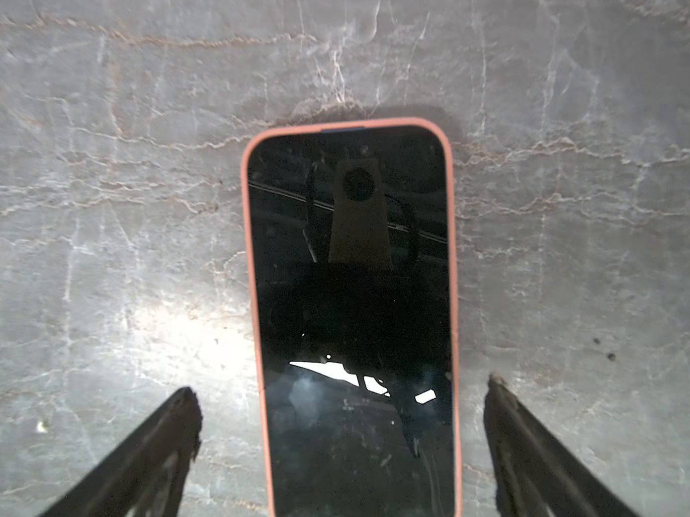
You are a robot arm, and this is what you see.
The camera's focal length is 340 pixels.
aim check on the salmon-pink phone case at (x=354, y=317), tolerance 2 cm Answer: yes
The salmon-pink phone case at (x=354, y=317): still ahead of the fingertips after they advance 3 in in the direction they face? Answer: no
